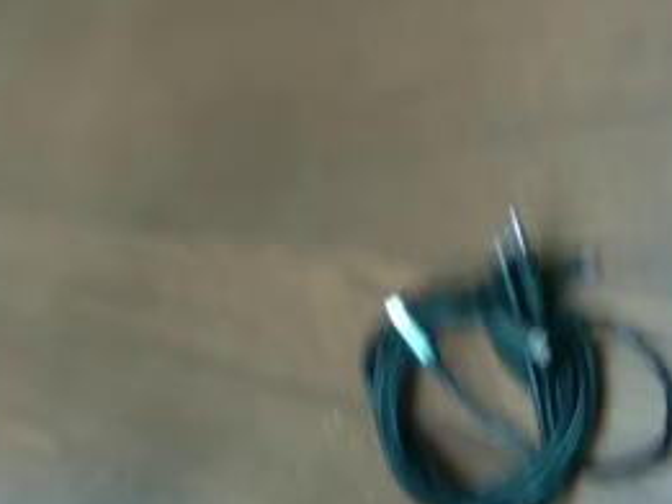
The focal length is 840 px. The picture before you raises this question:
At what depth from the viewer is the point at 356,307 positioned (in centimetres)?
46.4

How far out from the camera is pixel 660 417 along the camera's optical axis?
0.350m

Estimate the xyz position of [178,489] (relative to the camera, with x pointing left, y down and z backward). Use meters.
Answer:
(0.097, 0.146, -0.518)

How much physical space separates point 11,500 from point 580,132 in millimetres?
497

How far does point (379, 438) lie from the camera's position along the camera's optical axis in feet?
1.378

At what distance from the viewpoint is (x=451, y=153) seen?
448mm

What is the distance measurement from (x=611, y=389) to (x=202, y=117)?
352mm

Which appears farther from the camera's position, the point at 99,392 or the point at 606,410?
the point at 99,392

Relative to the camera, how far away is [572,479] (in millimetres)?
366

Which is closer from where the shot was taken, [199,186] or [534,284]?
[534,284]

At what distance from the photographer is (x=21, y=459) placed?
0.637 metres

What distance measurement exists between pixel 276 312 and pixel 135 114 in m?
0.247

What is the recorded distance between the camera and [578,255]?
0.389 m

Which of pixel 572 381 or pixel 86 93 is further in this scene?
pixel 86 93

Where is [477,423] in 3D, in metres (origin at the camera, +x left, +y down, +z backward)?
(-0.066, 0.080, -0.401)

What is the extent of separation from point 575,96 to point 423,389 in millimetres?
162

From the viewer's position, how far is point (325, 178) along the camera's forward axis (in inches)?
19.80

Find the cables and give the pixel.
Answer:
[554, 392]
